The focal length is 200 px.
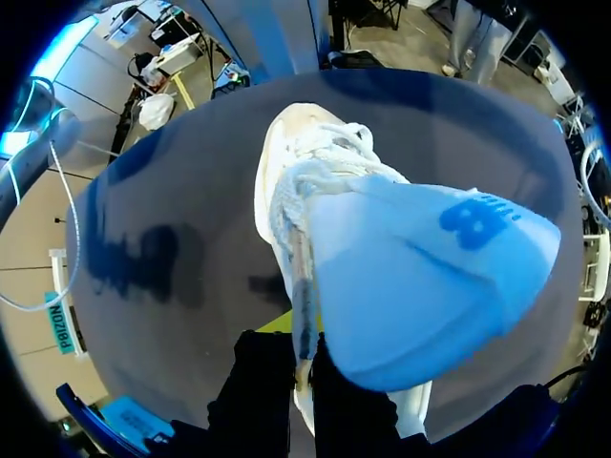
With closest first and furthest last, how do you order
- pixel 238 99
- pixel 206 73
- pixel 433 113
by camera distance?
1. pixel 433 113
2. pixel 238 99
3. pixel 206 73

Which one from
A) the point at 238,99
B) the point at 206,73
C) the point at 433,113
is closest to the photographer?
the point at 433,113

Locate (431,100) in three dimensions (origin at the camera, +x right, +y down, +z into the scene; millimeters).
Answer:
(168, -175, 182)

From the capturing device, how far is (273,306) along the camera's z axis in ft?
0.670

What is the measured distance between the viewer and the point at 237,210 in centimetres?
21.5

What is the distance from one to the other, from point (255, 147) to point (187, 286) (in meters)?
0.193

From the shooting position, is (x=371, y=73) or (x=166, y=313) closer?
(x=371, y=73)

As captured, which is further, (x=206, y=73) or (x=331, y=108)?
(x=206, y=73)

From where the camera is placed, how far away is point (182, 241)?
0.226 metres

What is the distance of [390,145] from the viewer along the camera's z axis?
19.0 centimetres

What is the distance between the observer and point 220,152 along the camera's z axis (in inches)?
8.75

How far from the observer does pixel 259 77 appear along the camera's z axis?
0.492 metres

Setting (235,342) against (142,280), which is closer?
(235,342)

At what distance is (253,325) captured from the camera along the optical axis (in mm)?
207

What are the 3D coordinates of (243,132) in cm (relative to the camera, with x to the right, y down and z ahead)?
(-7.4, -12.5, 21.8)

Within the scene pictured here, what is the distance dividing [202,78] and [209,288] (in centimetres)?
180.6

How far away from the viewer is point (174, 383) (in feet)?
0.753

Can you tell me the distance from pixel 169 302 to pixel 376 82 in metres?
0.411

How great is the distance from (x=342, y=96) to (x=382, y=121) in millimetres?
58

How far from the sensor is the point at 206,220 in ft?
0.725

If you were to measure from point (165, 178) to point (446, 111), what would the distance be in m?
0.401

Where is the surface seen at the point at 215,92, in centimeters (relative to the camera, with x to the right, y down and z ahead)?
(-41.5, -66.4, 70.7)

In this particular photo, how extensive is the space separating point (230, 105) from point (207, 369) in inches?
14.73
